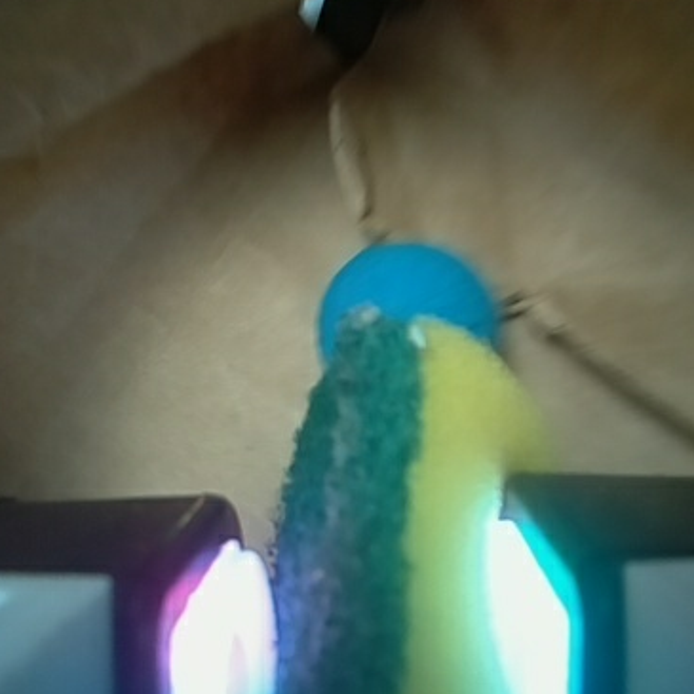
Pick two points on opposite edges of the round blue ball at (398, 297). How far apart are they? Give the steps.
True span ≈ 3.7 cm
Opposite edges: (321, 304), (488, 291)
Span in pixels = √((488 - 321)² + (304 - 291)²) = 168 px
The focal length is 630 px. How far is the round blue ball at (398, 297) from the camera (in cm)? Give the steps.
Distance = focal length × true span / span in pixels = 630 × 3.7 / 168 = 13.9 cm
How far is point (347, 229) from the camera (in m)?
0.172
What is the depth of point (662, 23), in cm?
14.7
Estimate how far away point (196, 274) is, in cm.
16.9
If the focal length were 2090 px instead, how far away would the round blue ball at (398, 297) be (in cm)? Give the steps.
Distance = focal length × true span / span in pixels = 2090 × 3.7 / 168 = 46.0 cm
